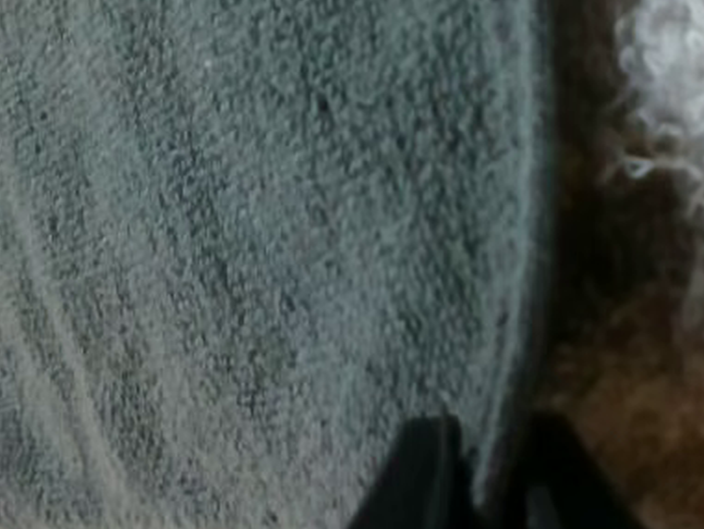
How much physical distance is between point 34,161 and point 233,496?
2.58 inches

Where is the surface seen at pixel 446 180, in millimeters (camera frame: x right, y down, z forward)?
(10, -9, 116)

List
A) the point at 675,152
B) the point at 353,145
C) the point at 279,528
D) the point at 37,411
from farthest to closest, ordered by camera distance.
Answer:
the point at 37,411, the point at 279,528, the point at 353,145, the point at 675,152

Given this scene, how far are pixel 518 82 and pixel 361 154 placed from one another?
0.084 feet

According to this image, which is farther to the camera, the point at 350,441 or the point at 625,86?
the point at 350,441

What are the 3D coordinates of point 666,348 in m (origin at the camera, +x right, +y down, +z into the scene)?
(0.030, 0.008, 0.107)

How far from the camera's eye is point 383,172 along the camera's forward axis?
0.405 feet

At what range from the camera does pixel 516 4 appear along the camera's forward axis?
0.104 meters

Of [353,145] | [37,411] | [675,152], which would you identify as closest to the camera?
[675,152]

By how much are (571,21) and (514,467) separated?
0.041m

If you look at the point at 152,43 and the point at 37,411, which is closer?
the point at 152,43

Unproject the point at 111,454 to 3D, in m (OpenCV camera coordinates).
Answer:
(-0.042, 0.033, 0.203)

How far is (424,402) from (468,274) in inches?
0.75

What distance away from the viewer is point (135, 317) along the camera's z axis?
0.584 feet

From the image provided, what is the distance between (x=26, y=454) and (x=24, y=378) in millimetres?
21

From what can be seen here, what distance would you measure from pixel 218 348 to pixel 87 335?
4.3 centimetres

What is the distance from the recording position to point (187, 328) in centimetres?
16.6

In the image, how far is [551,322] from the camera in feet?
0.370

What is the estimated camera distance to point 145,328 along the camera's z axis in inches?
6.95

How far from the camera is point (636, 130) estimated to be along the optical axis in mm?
103

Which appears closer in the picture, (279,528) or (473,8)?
(473,8)

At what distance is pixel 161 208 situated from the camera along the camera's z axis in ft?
0.532

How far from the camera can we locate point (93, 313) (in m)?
0.191
